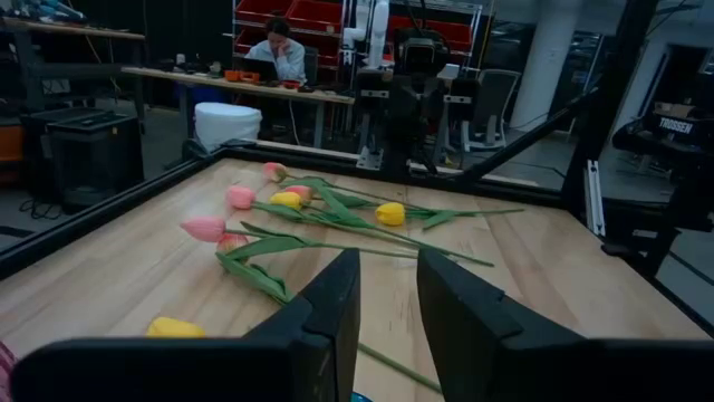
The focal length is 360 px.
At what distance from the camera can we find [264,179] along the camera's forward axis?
2.246 ft

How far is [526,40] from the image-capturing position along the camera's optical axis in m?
4.237

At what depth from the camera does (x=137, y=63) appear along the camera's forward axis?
3444 mm

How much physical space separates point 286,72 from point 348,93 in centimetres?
56.9

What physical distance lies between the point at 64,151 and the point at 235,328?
2339mm

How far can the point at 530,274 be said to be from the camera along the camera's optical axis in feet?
1.571

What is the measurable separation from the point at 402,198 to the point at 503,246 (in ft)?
0.677

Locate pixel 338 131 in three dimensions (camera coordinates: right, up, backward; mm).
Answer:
(-206, 725, -3587)

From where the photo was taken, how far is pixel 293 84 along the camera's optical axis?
9.587 feet

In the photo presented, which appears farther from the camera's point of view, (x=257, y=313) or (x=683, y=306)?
(x=683, y=306)

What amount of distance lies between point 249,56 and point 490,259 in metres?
3.057

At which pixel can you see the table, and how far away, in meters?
(324, 96), 2.747 meters

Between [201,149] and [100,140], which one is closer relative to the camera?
[201,149]

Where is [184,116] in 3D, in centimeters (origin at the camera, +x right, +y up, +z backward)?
(-150.5, 75.5, -309.5)

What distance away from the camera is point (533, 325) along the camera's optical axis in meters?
0.063

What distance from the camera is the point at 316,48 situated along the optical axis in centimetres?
353.1

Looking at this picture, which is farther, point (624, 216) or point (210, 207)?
point (624, 216)

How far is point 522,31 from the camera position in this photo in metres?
4.219
